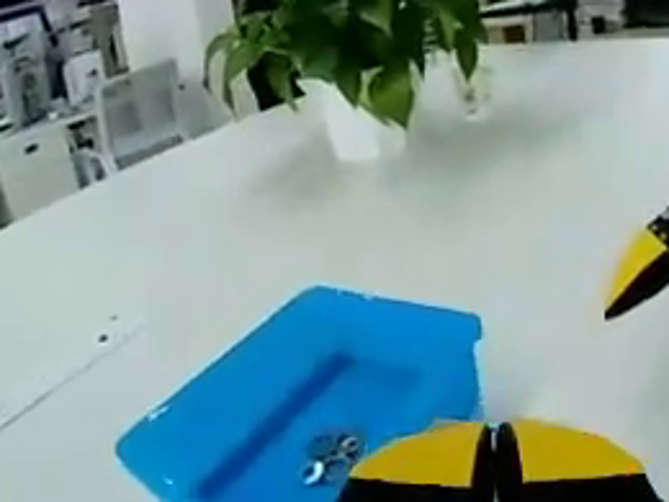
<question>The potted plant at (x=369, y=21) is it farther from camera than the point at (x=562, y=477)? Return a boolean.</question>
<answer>True</answer>
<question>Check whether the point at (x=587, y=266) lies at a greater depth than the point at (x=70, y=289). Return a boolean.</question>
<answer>False</answer>
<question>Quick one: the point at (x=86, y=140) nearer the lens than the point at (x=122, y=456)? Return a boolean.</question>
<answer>False</answer>
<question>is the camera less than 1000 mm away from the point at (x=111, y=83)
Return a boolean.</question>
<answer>False</answer>
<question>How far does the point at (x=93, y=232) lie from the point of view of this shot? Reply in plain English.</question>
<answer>The point at (x=93, y=232) appears at a camera distance of 728 mm.</answer>
